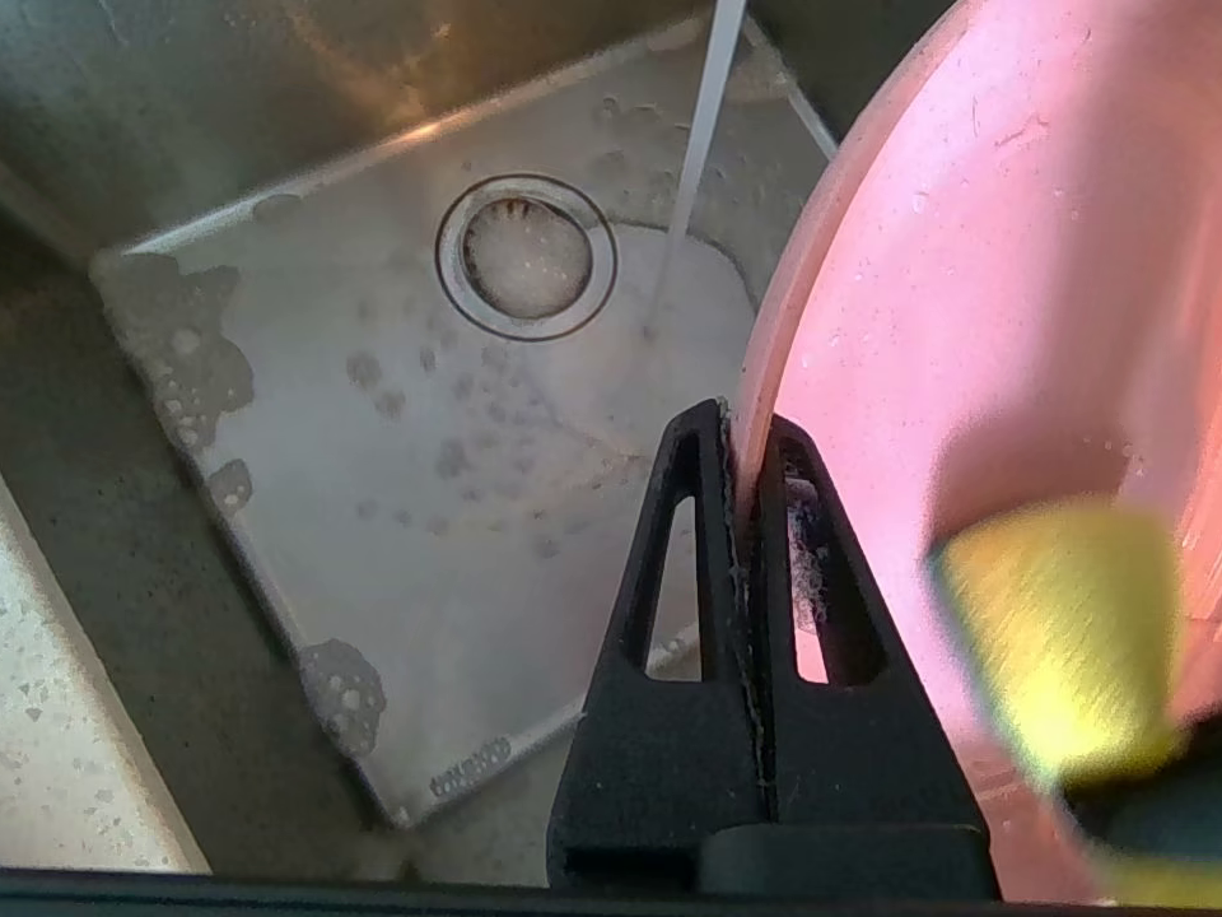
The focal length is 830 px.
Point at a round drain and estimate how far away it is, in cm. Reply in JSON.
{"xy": [522, 243], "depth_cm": 54.6}
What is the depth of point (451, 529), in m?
0.49
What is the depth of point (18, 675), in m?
0.25
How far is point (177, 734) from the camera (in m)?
0.29
